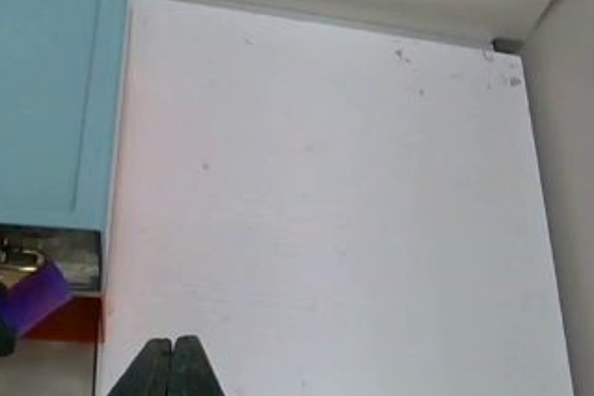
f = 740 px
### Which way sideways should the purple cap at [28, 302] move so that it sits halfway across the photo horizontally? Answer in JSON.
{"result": "right"}

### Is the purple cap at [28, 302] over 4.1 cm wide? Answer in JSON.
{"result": false}

